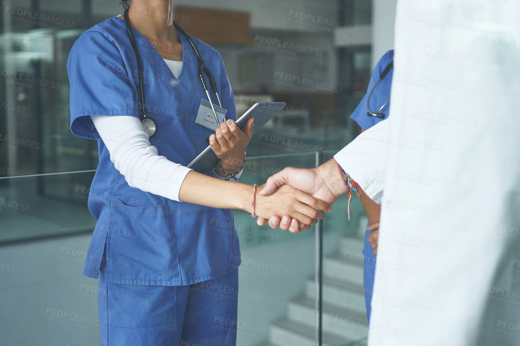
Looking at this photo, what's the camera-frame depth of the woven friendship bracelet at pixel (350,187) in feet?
Its depth is about 5.2 ft.
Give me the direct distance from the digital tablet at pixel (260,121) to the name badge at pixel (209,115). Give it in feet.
About 0.4 ft, straight-line.
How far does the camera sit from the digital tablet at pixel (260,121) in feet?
5.5 ft or so.
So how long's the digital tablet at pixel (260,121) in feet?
Maybe 0.9 ft.
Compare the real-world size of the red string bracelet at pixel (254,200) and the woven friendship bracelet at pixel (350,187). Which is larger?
The woven friendship bracelet.
